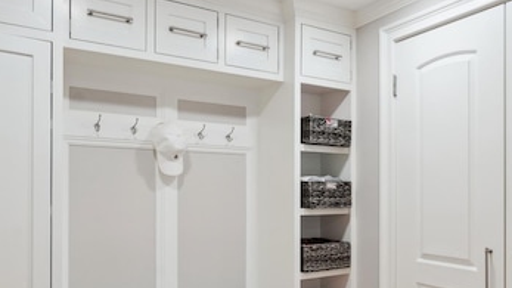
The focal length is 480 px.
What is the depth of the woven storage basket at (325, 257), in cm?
281.2
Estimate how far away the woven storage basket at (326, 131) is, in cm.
280.1
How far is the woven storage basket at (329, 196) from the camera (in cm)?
279.1
